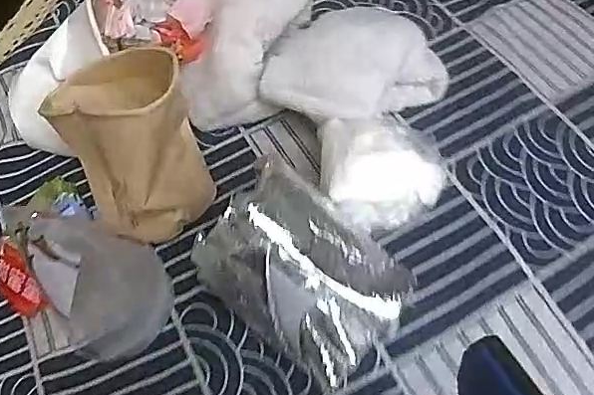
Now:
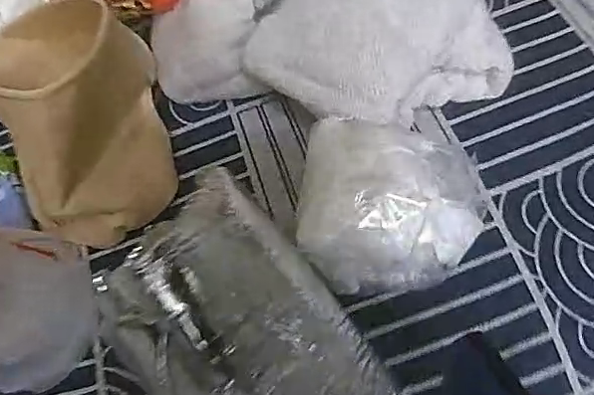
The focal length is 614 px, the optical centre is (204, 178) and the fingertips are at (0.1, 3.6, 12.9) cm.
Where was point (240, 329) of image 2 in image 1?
[316, 254]
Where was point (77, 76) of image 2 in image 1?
[166, 99]
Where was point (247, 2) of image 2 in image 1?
[258, 48]
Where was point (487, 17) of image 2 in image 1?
[425, 45]
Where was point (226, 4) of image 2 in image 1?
[243, 50]
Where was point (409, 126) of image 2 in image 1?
[386, 121]
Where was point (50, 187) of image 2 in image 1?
[140, 187]
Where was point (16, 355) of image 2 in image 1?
[119, 323]
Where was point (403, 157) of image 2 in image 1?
[390, 136]
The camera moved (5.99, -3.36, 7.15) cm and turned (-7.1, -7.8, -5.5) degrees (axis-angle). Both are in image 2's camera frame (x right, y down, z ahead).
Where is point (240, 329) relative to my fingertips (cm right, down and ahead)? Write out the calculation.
Same point in image 1: (316, 254)
Lens distortion: small
Without the rotation = (316, 254) rotated by (7.1, 7.8, 5.5) degrees = (399, 194)
Shift in x = 399 - 240 = 159 px
Pixels from centre = 399 - 204 = 195 px
Depth = (focal length · move right - pixels from centre · move ahead) / shift = (614 · 5.99 - 195 · 7.15) / 159 = (3677.86 - 1394.25) / 159 = 2283.61 / 159 = 14.4 cm
Right of the camera = (x - centre x) · depth / focal length = (240 - 204) · 14.4 / 614 = 0.8 cm
Down from the camera = (y - centre y) · depth / focal length = (329 - 178) · 14.4 / 614 = 3.5 cm
Offset = (right, down, depth) - fingertips = (0.8, 3.5, 14.4) - (0.1, 3.6, 12.9) = (0.7, -0.1, 1.5) cm
Between the fingers? maybe
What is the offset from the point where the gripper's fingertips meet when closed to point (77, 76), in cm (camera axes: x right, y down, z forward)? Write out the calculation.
Same point in image 1: (166, 99)
Lens distortion: small
Without the rotation = (166, 99) rotated by (7.1, 7.8, 5.5) degrees = (261, 20)
Shift in x = 261 - 77 = 184 px
Pixels from centre = 261 - 204 = 57 px
Depth = (focal length · move right - pixels from centre · move ahead) / shift = (614 · 5.99 - 57 · 7.15) / 184 = (3677.86 - 407.55) / 184 = 3270.31 / 184 = 17.8 cm
Right of the camera ≈ -3.8 cm
Down from the camera ≈ -3.1 cm
Offset = (right, down, depth) - fingertips = (-3.8, -3.1, 17.8) - (0.1, 3.6, 12.9) = (-3.9, -6.7, 4.9) cm
Between the fingers? no
